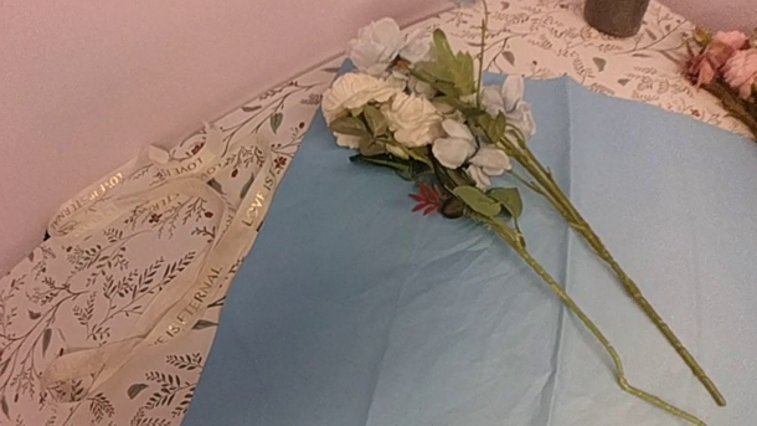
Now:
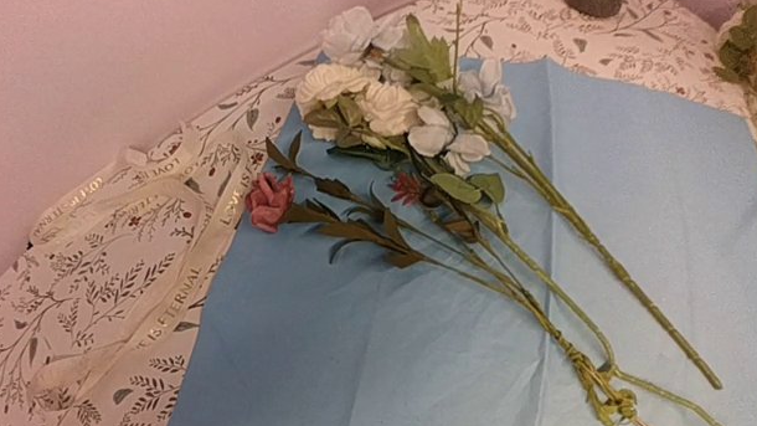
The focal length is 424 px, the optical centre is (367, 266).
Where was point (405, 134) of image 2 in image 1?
[428, 146]
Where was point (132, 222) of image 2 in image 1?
[152, 219]
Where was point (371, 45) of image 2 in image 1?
[399, 56]
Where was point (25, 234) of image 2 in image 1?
[42, 225]
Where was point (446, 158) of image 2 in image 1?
[468, 171]
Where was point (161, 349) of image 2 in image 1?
[179, 346]
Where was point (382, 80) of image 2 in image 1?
[408, 91]
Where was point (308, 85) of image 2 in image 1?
[335, 93]
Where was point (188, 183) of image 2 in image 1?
[210, 183]
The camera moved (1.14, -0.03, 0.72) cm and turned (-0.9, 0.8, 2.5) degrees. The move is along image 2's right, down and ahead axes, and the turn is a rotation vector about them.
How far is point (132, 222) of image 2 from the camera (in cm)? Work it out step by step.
Same point in image 1: (152, 219)
Lens distortion: too large to triangulate
Estimated depth ≈ 38.7 cm
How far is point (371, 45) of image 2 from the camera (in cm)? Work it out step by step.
Same point in image 1: (399, 56)
Lens distortion: too large to triangulate
Estimated depth ≈ 33.1 cm
